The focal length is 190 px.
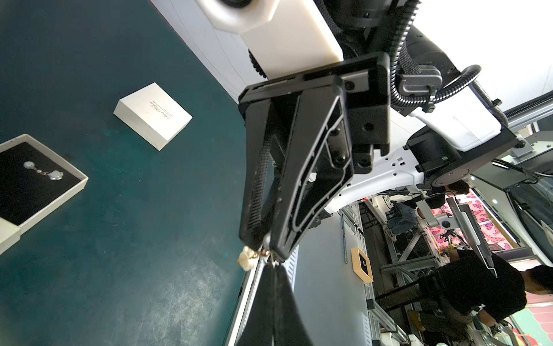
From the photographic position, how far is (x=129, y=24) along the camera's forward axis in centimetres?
44.9

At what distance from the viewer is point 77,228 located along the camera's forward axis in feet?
0.771

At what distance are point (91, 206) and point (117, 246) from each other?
60 millimetres

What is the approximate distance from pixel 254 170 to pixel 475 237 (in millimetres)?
654

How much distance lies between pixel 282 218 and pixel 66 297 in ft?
0.908

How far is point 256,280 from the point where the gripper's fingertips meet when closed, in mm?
335

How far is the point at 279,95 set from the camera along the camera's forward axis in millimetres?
120

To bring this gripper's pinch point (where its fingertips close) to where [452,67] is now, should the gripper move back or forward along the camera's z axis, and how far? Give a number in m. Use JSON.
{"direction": "forward", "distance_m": 0.082}

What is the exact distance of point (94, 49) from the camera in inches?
14.01

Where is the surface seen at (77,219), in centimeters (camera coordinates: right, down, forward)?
(-24.2, 6.0, 23.8)

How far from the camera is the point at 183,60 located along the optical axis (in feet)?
1.733

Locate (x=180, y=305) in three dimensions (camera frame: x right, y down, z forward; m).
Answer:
(-0.134, 0.184, 0.277)

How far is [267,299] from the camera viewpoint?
71 mm

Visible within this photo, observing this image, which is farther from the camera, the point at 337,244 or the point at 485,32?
the point at 337,244

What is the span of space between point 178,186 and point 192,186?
1.07 inches

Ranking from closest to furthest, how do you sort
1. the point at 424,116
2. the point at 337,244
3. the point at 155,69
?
the point at 424,116
the point at 155,69
the point at 337,244

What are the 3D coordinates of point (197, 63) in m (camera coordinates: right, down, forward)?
(-0.224, -0.287, 0.573)

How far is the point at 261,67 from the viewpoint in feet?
0.432

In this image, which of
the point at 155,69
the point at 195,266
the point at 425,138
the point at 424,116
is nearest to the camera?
the point at 424,116

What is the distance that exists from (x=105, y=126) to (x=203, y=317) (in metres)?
0.319

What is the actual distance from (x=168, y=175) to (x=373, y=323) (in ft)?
2.488

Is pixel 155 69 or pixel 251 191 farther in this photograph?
pixel 155 69

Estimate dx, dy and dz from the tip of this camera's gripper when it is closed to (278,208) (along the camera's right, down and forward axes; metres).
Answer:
(0.002, -0.033, -0.006)

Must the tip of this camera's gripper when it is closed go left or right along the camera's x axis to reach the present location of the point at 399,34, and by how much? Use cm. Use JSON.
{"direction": "right", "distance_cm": 8.3}

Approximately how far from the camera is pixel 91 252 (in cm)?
23.6

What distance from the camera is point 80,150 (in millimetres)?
272

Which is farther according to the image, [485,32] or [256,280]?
[485,32]
